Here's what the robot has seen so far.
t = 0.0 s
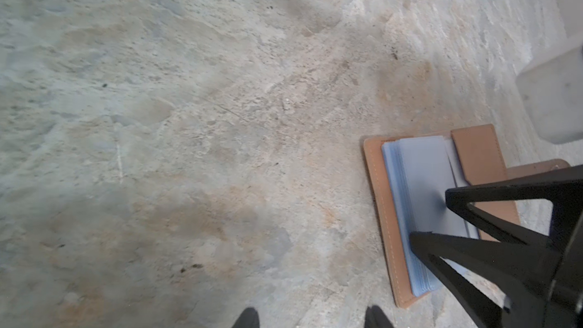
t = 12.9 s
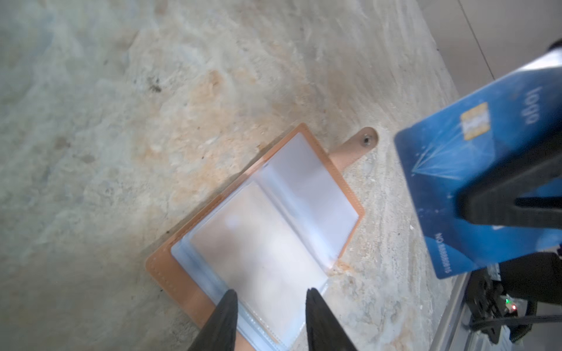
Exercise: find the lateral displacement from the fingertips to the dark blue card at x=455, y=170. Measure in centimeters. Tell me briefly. 7.9 centimeters to the right, more or less.
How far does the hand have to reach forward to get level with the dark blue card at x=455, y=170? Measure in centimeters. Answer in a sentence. It's 1.4 centimeters.
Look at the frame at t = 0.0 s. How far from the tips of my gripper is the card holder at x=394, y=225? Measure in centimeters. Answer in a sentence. It measures 10.9 centimeters.
